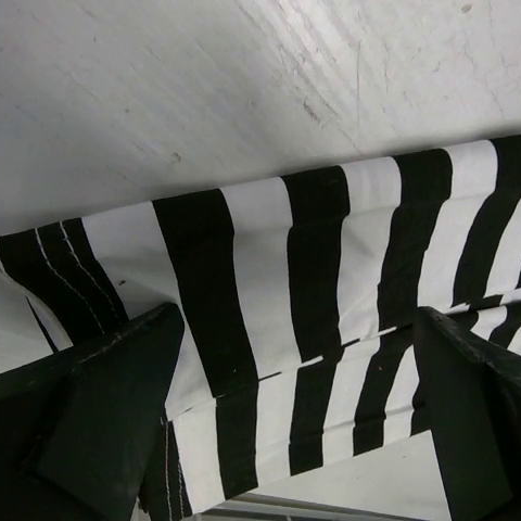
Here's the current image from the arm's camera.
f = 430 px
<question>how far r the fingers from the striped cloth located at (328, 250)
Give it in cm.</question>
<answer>2.5 cm</answer>
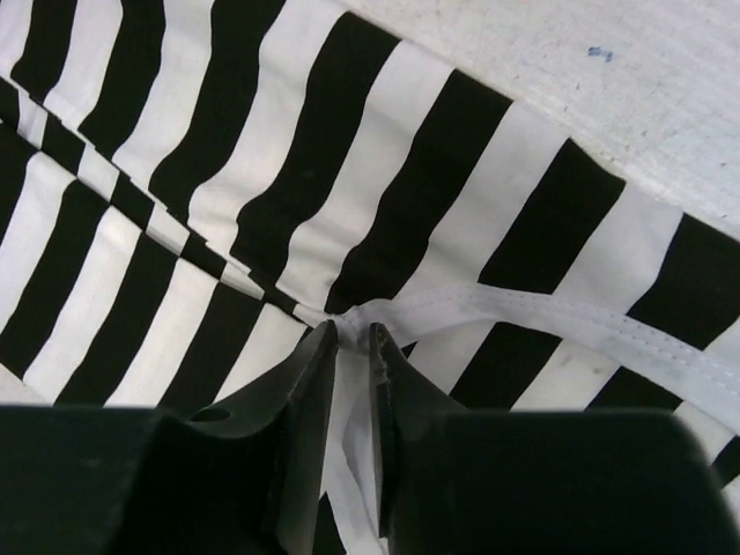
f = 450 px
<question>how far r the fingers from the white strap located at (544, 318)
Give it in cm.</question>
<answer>6.0 cm</answer>
